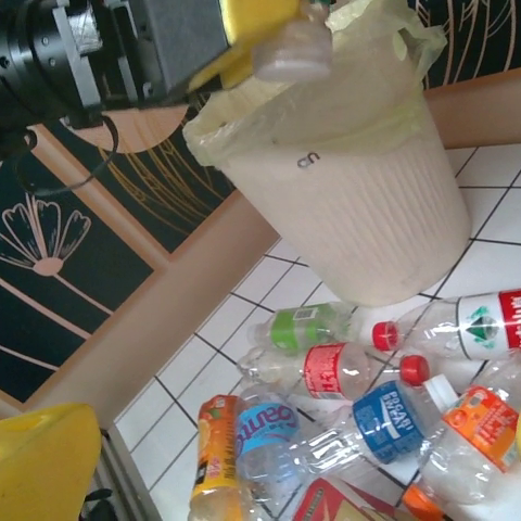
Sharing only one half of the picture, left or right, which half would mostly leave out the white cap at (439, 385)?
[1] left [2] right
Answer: 1
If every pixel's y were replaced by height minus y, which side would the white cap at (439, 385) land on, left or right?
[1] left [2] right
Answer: 2
